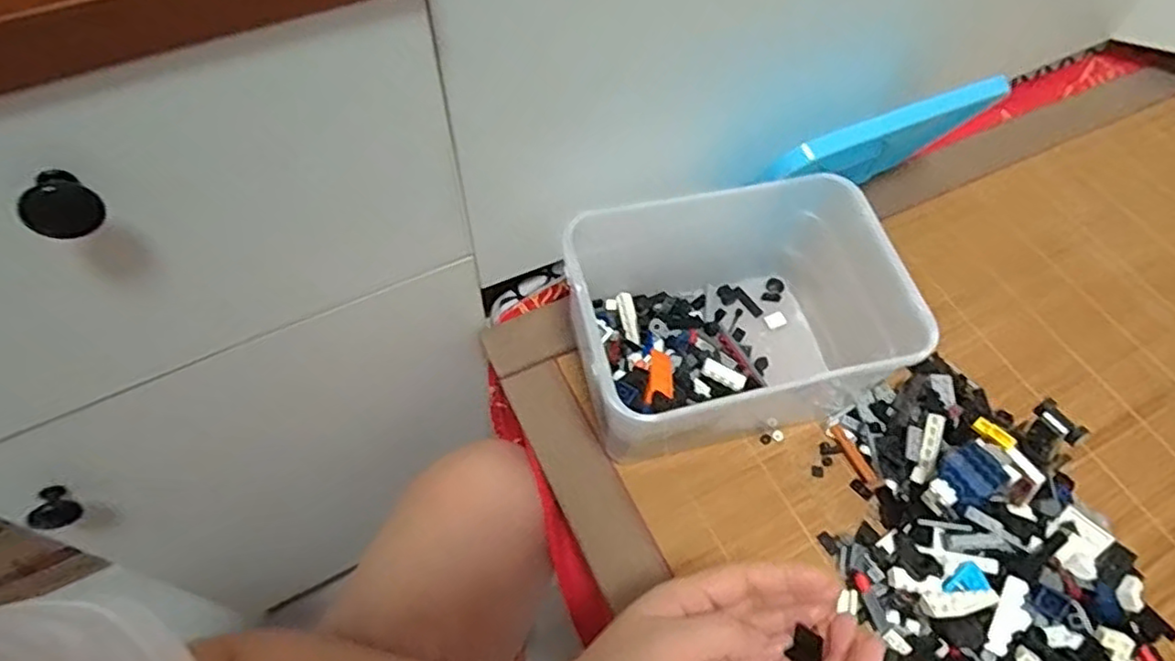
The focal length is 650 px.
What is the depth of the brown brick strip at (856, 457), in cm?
47.2
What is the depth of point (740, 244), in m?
0.402
